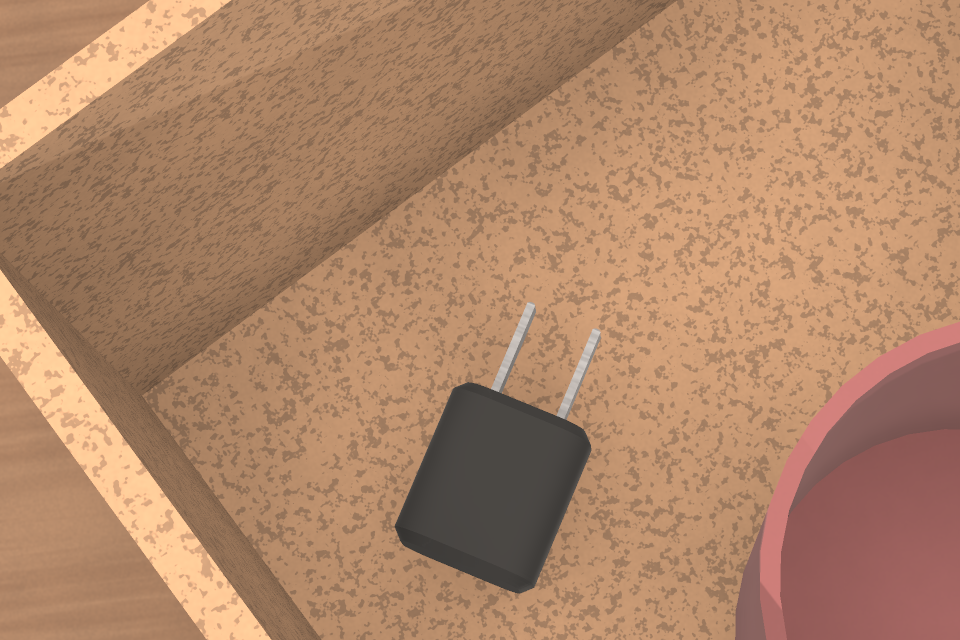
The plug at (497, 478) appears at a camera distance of 55.4 cm.
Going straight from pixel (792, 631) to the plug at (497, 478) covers 6.1 cm.
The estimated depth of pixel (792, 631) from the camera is 56.4 cm.
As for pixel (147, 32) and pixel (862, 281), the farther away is pixel (862, 281).
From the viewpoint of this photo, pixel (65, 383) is 41.2 cm away.
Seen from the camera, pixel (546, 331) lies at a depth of 57.9 cm.
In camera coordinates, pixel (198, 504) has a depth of 48.2 cm.
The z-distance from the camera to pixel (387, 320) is 58.1 cm.
